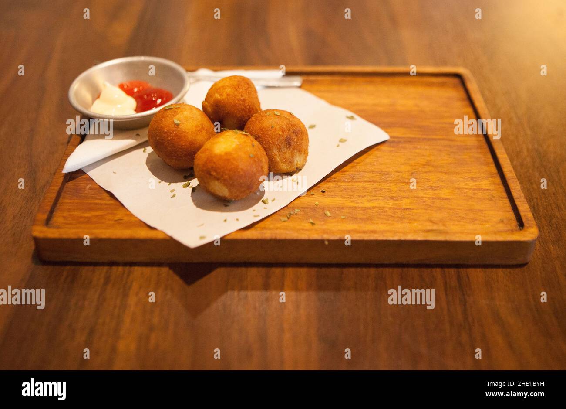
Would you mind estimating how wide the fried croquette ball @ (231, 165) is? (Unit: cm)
4.3 cm

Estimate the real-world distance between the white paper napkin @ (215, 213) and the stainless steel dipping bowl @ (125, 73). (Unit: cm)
15.9 cm

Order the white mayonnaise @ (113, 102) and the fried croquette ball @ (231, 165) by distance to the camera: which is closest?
the fried croquette ball

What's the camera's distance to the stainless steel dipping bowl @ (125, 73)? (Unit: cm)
48.2 cm

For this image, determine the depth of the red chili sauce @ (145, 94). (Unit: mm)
463 mm

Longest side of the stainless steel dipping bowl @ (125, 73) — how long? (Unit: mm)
88 mm

